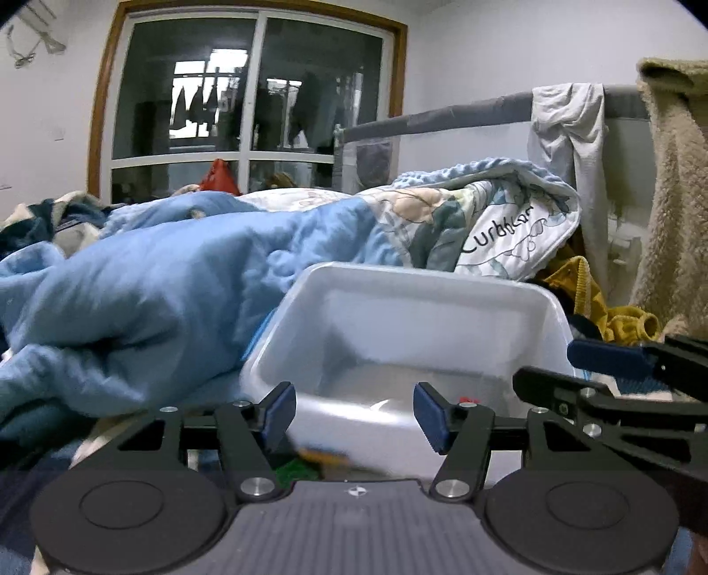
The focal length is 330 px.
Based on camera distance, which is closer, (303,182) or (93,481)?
(93,481)

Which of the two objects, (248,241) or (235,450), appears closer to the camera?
(235,450)

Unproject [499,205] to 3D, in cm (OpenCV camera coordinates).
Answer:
(23.1, -17.4, 47.0)

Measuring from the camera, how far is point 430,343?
37.9 cm

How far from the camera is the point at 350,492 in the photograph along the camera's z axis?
5.9 cm

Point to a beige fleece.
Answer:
(677, 199)

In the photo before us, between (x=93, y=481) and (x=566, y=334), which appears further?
(x=566, y=334)

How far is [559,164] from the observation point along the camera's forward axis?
474mm

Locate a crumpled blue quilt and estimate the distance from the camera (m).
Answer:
[155,287], 0.271 m

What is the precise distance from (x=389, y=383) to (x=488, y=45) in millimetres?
2026

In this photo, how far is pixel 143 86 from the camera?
5.036 ft

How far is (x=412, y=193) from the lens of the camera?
1.482ft

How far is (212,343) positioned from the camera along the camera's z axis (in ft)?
1.020

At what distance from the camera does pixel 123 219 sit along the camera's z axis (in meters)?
0.408

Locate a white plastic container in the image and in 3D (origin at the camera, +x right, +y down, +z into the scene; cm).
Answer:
(421, 276), at (6.8, -3.8, 33.1)

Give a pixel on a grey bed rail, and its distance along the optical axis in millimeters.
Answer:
(443, 119), 781 millimeters

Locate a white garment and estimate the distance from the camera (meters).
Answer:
(571, 132), 0.427 meters

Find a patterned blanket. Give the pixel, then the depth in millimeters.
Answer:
[509, 230], 457 millimeters

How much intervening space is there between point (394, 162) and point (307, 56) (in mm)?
1744

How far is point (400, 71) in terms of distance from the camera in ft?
6.772

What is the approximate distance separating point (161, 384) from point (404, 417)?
0.236 meters

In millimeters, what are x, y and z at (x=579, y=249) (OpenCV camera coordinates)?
(400, -116, 480)

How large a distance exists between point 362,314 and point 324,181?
2.383 m
